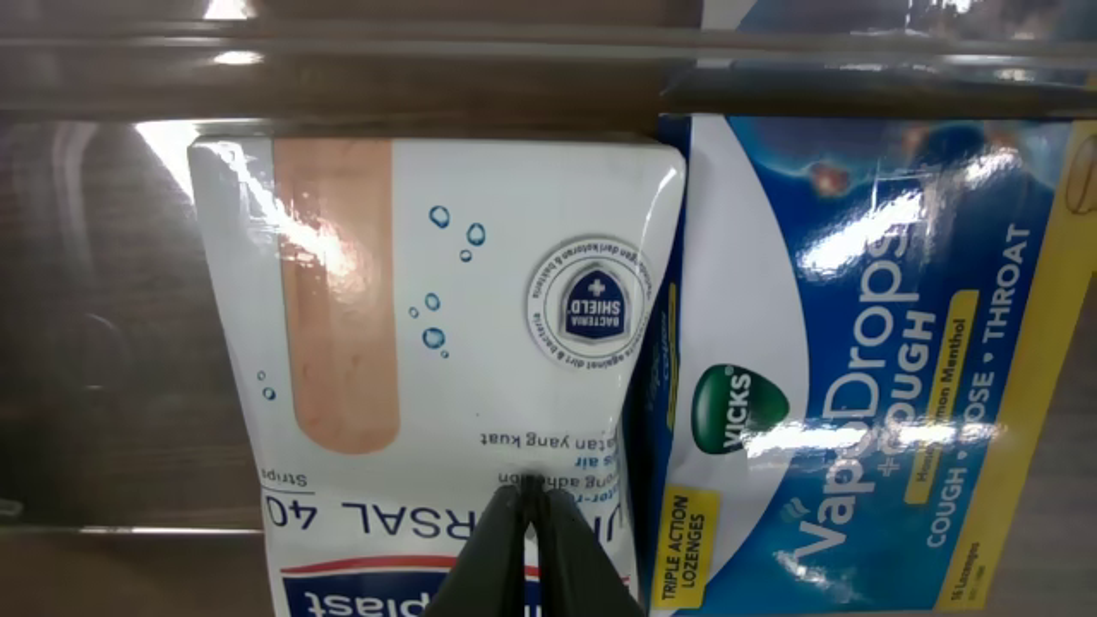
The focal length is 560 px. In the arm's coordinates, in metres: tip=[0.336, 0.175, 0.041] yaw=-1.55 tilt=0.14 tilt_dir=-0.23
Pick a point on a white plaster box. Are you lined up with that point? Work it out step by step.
White plaster box: pixel (444, 309)
Where the gripper would land: (536, 384)
Error right in the picture ≈ -0.015 m
Error up in the picture ≈ 0.034 m
Picture right, in the arm's axes = (cos(yaw), sin(yaw)) = (cos(-1.55), sin(-1.55)) = (0.021, -1.000)
Picture up, in the arm's axes = (-sin(yaw), cos(yaw)) = (1.000, 0.021)
Move = error right · picture right + error up · picture up = -0.015 · (0.021, -1.000) + 0.034 · (1.000, 0.021) = (0.034, 0.016) m
Target = tip + move = (0.336, 0.175) + (0.034, 0.016) = (0.370, 0.191) m
Distance to move = √(0.034² + 0.016²) = 0.038 m
Lined up (within 0.02 m)? 0.038 ≥ 0.02, so no
